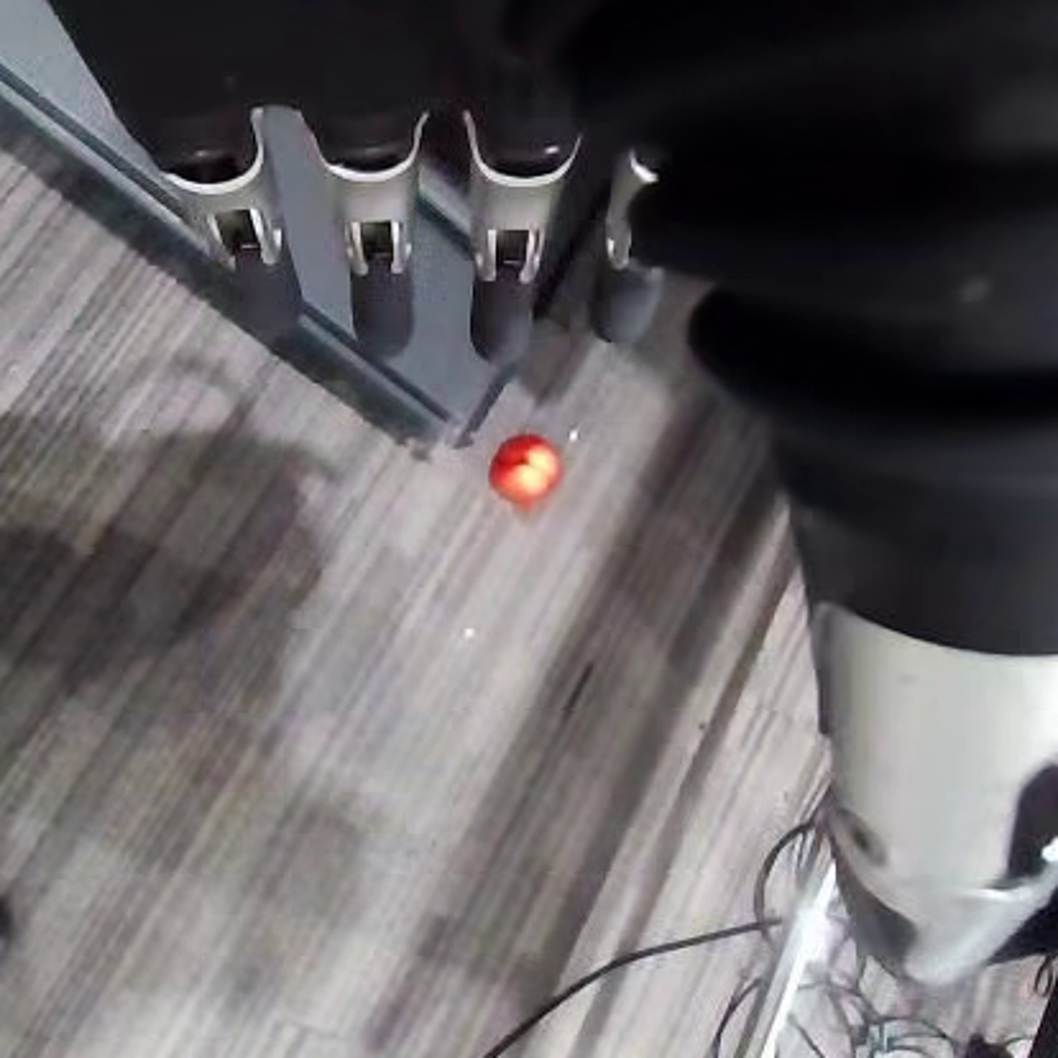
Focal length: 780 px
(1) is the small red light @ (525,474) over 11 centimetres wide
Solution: Nope.
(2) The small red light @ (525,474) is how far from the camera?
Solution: About 68.3 centimetres.
